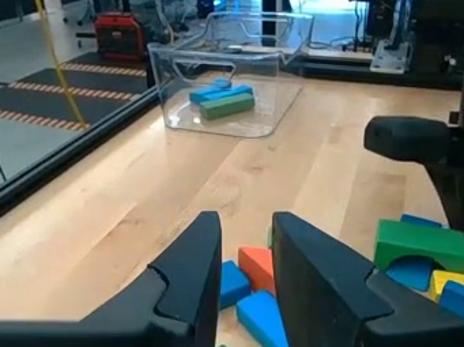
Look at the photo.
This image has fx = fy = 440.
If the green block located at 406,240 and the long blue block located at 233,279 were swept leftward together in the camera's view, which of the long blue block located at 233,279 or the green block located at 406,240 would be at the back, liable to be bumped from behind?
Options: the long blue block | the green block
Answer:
the green block
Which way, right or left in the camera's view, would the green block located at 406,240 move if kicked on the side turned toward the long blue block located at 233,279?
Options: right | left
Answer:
right
